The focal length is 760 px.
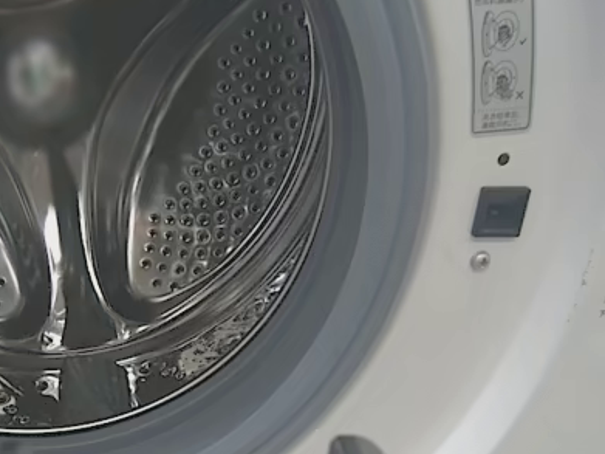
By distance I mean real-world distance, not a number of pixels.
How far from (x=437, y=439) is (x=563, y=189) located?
0.13m

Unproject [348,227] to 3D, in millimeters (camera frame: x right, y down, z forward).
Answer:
(19, 1, 333)

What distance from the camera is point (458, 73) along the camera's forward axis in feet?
1.07

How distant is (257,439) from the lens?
14.24 inches

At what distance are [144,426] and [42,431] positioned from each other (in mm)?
51

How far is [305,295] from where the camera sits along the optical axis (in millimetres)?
342

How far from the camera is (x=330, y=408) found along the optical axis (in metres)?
0.37

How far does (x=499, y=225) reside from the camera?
0.35 m

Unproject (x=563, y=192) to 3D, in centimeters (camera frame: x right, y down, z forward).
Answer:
(10.7, -1.2, 34.4)

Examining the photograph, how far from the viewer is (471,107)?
33.1cm

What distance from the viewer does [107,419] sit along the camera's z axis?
35.5 cm

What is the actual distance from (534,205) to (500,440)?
4.45 inches

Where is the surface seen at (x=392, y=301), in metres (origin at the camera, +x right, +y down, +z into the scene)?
(0.040, 0.034, 0.353)

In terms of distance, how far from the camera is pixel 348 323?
0.35m

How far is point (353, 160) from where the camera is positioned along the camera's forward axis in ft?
1.06
